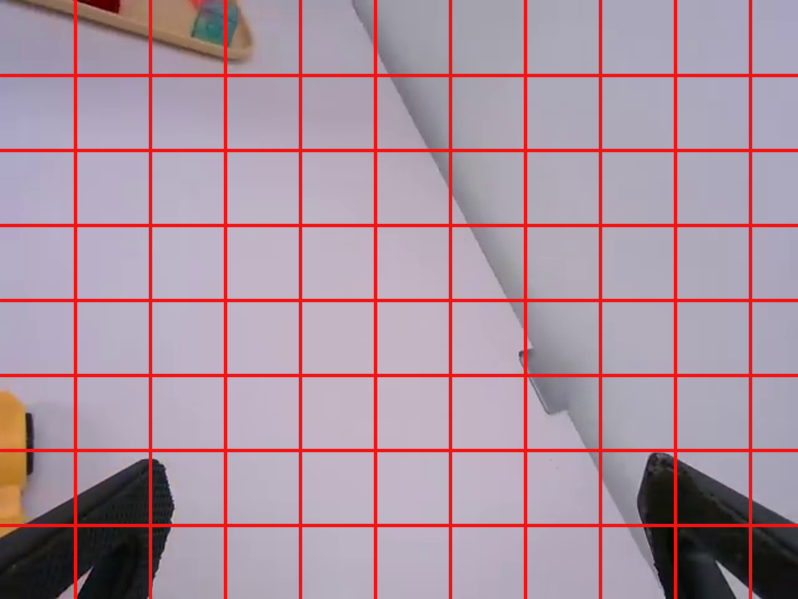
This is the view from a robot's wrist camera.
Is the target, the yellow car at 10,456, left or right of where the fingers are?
Left.
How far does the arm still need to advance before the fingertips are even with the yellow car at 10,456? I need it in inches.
2.9 inches.
